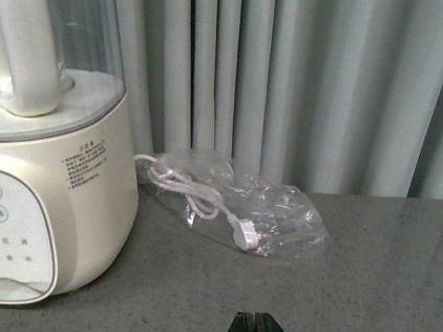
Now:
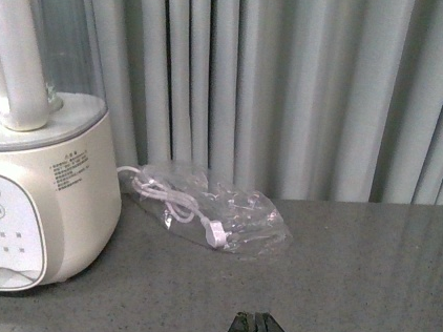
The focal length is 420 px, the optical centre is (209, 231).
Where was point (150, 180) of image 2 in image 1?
[168, 170]
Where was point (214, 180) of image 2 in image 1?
[240, 171]
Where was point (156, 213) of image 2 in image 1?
[176, 209]
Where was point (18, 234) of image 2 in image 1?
[23, 241]
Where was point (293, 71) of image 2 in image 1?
[333, 49]
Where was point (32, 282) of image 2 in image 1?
[39, 294]
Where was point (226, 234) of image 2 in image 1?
[258, 236]
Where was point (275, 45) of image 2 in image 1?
[315, 18]
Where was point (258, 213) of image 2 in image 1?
[294, 212]
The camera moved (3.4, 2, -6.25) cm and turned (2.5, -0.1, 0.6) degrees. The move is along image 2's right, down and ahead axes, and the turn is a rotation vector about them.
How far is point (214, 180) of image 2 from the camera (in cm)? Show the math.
In image 1: (240, 171)
Lens distortion: small
Without the rotation = (240, 171) rotated by (-2.5, 0.1, -0.6) degrees = (240, 189)
Parallax in x = 240 - 214 = 26 px
Pixels from centre = 240 - 209 = 31 px
Depth = (focal length * move right - pixels from centre * move ahead) / parallax = (420 * 3.4 - 31 * (-6.25)) / 26 = (1428 - (-193.75)) / 26 = 1621.75 / 26 = 62.4 cm
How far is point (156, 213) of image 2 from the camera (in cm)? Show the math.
In image 1: (176, 209)
Lens distortion: small
Without the rotation = (176, 209) rotated by (-2.5, 0.1, -0.6) degrees = (177, 228)
Parallax in x = 177 - 156 = 21 px
Pixels from centre = 177 - 209 = -32 px
Depth = (focal length * move right - pixels from centre * move ahead) / parallax = (420 * 3.4 - (-32) * (-6.25)) / 21 = (1428 - 200) / 21 = 1228 / 21 = 58.5 cm
